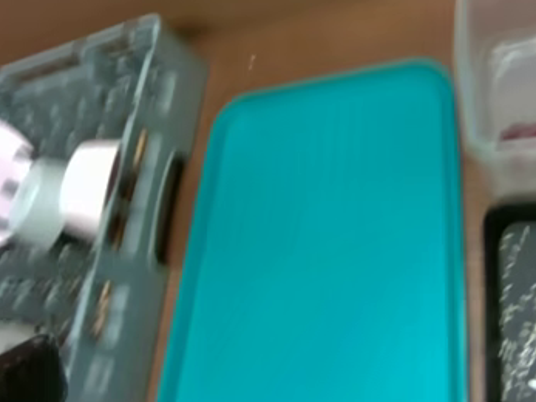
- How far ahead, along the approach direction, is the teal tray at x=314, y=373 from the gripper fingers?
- 0.275 meters
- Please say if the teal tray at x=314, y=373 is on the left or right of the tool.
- right
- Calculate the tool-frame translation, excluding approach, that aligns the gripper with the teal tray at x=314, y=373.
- 0.010 meters to the right, 0.283 meters down
